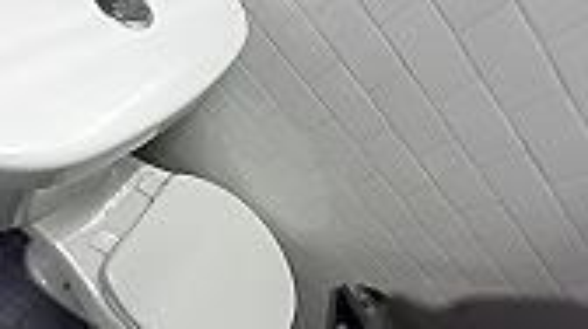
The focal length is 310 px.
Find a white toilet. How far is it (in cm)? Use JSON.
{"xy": [155, 257], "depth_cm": 62.2}
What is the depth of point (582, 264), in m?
0.567
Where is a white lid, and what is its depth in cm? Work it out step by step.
Location: (197, 274)
Edges: (117, 253), (281, 253)
Apparent size = 281 − 117 = 164 px
Physical size ≈ 38.4 cm
Depth = focal length × physical size / apparent size = 310 × 38.4 / 164 = 72.6 cm
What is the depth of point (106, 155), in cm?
27.2
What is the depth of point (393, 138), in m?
0.571
